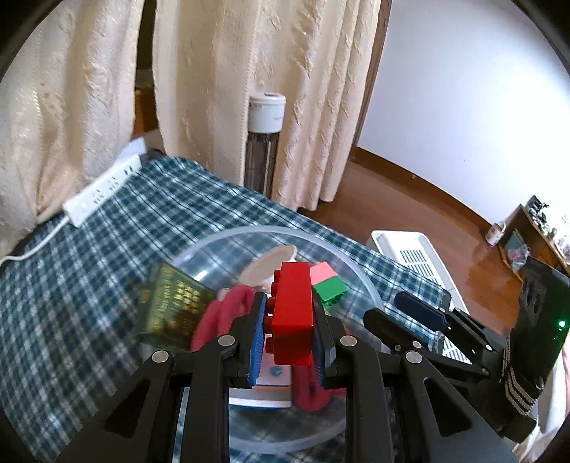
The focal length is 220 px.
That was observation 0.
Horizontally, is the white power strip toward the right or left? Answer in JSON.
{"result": "left"}
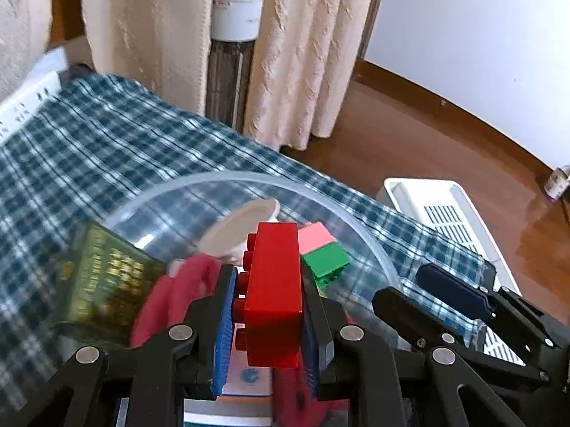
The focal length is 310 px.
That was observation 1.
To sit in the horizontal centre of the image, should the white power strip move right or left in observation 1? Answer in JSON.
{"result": "right"}
